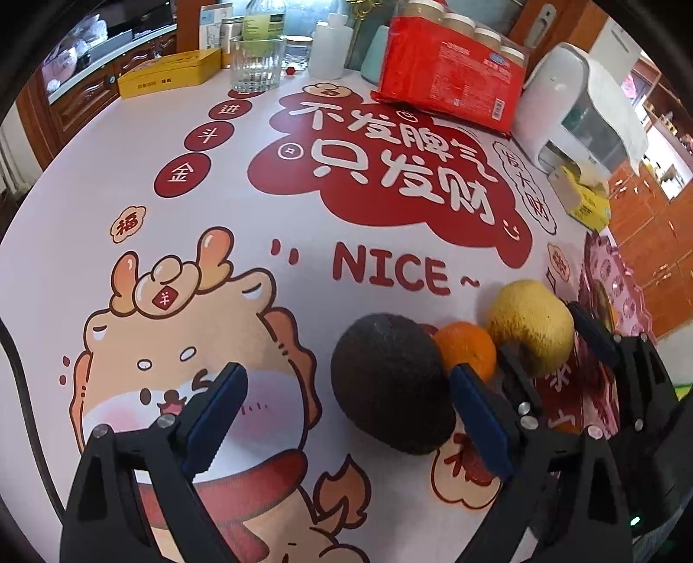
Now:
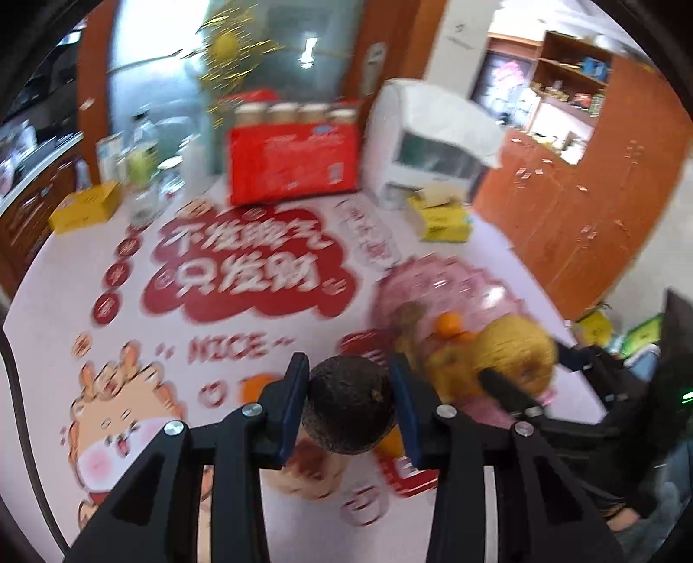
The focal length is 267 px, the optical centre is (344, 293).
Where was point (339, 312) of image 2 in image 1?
[520, 265]
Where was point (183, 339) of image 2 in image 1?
[320, 241]
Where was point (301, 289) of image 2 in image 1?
[483, 218]
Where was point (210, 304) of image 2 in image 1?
[366, 200]
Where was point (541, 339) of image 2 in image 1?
moved
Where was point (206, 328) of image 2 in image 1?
[359, 233]
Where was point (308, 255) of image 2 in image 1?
[477, 184]
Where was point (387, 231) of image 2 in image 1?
[540, 191]
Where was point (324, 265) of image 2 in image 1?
[495, 202]
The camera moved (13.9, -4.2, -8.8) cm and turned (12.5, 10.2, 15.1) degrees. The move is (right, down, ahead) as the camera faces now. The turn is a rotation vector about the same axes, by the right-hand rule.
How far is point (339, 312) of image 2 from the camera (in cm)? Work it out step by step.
In image 1: (520, 265)
Lens distortion: too large to triangulate
Depth ≈ 35.6 cm
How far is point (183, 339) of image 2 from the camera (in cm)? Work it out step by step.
In image 1: (320, 241)
Lens distortion: too large to triangulate
Depth ≈ 27.4 cm
